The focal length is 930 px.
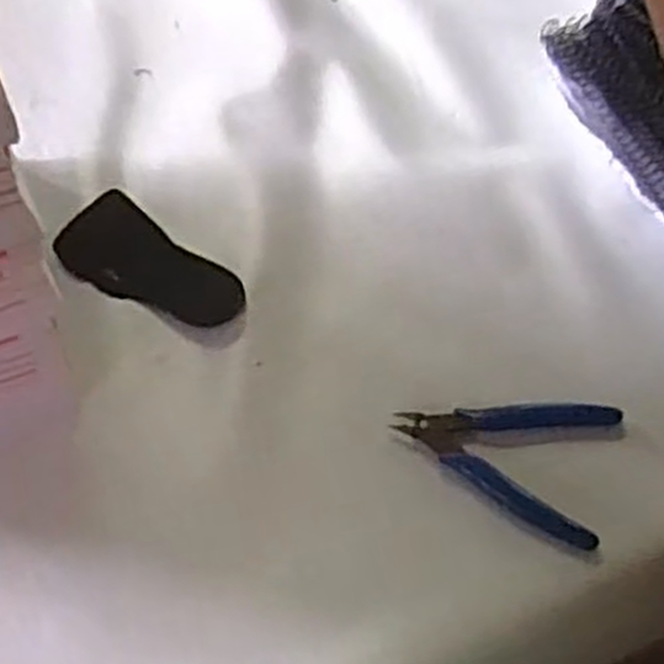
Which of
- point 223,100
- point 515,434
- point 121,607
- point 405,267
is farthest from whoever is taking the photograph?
point 223,100

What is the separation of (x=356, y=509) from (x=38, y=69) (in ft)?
1.288

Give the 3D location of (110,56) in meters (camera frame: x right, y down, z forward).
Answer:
(-0.156, -0.194, 0.667)

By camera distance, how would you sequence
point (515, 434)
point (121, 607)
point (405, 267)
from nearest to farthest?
point (121, 607) → point (515, 434) → point (405, 267)

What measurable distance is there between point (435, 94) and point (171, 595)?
38.2 centimetres

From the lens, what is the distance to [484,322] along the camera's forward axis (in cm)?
55.1

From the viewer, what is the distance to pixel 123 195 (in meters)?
0.587

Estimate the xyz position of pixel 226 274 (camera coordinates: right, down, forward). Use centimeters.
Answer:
(-6.3, -3.4, 55.2)

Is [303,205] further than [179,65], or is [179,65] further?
[179,65]

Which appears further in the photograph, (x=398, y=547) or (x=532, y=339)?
(x=532, y=339)

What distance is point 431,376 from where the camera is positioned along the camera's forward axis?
527 millimetres

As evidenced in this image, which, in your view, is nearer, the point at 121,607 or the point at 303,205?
the point at 121,607

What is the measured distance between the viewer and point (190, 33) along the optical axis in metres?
0.675

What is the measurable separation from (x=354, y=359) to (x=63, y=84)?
0.298 m

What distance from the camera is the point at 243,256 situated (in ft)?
1.873

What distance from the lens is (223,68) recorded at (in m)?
0.652

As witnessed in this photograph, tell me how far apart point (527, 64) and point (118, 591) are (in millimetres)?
450

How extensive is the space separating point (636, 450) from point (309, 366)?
0.187 metres

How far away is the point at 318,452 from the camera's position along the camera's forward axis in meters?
0.499

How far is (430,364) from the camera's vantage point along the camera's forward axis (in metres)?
0.531

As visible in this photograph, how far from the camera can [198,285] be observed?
21.65 inches

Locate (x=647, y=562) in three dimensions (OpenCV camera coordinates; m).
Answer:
(0.161, 0.118, 0.467)

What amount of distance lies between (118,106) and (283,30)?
128 millimetres
